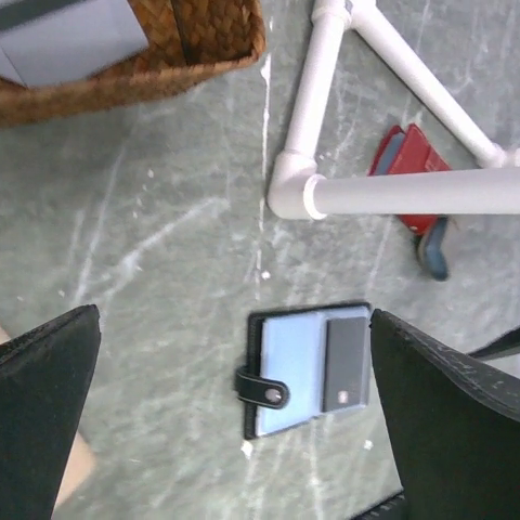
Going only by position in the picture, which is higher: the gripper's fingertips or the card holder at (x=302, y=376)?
The gripper's fingertips
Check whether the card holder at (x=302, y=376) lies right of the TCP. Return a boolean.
True
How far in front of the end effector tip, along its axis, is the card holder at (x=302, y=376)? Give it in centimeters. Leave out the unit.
9.8
